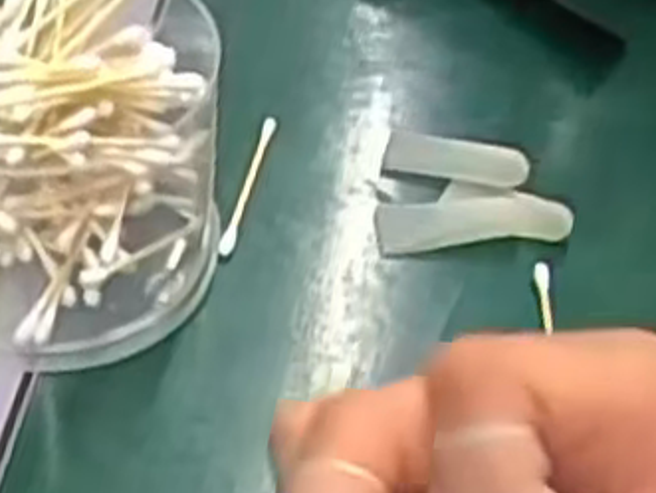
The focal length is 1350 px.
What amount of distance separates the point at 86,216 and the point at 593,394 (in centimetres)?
23.3

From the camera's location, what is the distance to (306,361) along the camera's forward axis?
1.446 ft

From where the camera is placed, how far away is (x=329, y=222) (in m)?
0.483

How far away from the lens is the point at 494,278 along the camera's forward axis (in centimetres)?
46.9

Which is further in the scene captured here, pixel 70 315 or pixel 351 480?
pixel 70 315

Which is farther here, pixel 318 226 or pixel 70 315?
pixel 318 226

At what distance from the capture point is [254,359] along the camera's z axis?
43.8 cm

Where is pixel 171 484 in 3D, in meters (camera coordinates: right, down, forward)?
(-0.047, 0.071, 0.400)

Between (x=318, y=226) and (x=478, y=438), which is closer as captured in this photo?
(x=478, y=438)

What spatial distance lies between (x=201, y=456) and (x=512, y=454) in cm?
19.4

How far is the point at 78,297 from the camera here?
1.422 ft

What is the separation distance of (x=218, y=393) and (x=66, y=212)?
2.96 inches

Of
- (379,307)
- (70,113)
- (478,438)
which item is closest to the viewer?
(478,438)

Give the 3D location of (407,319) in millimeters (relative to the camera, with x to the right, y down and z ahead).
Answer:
(27, 25, 455)

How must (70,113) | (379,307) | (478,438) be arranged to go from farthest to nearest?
(379,307), (70,113), (478,438)

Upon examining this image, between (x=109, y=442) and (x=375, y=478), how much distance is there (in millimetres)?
182

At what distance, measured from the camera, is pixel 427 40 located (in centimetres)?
56.1

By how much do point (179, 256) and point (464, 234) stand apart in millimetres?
100

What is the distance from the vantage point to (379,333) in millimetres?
449

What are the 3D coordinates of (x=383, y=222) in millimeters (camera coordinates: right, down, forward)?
(20, -8, 484)

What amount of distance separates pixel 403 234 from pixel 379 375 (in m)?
0.061

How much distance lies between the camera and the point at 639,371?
251 mm

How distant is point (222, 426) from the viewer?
1.366 ft
